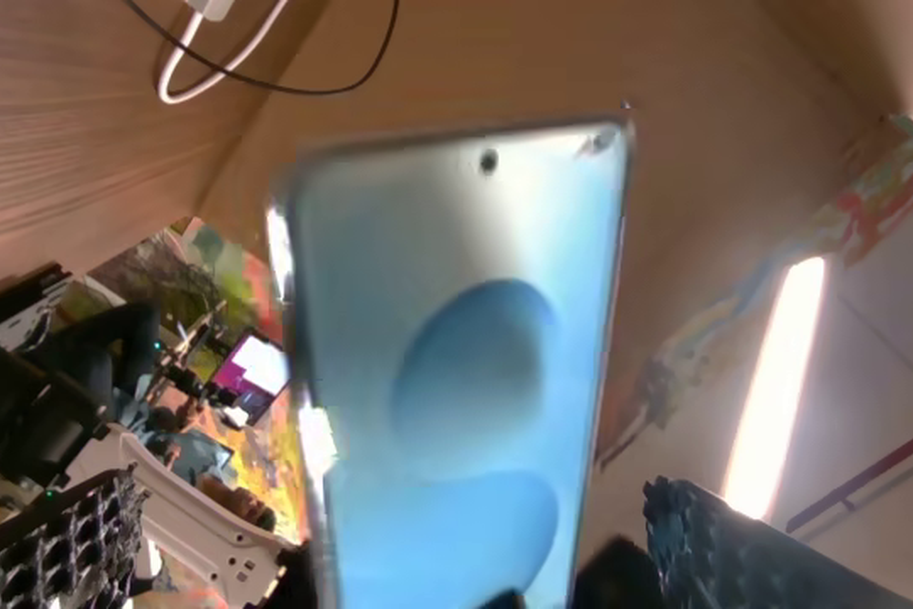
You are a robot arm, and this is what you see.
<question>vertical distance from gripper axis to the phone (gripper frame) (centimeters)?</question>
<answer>Go 4cm up.</answer>
